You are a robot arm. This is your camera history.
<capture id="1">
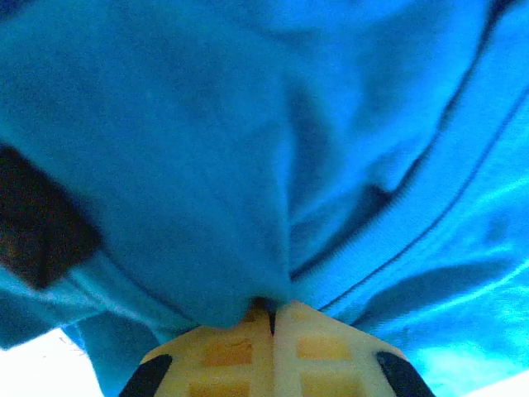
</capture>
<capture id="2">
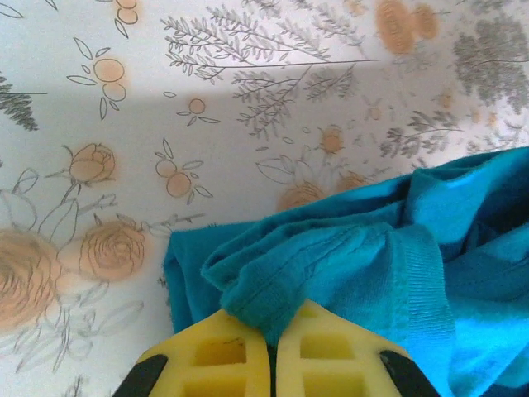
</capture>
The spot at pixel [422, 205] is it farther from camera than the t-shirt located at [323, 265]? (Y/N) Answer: Y
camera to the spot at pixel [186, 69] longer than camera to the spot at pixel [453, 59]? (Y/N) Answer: N
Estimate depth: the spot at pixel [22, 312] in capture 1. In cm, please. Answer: 8.1cm
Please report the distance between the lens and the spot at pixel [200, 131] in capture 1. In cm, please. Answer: 7.3cm
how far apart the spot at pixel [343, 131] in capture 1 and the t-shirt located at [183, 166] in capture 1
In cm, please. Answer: 4.0cm
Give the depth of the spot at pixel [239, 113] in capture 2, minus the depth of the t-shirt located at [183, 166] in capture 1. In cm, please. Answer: 10.5cm
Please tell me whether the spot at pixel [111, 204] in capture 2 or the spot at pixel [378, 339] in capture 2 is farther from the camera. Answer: the spot at pixel [111, 204] in capture 2
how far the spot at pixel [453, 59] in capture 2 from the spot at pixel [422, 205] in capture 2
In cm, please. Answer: 23.8cm
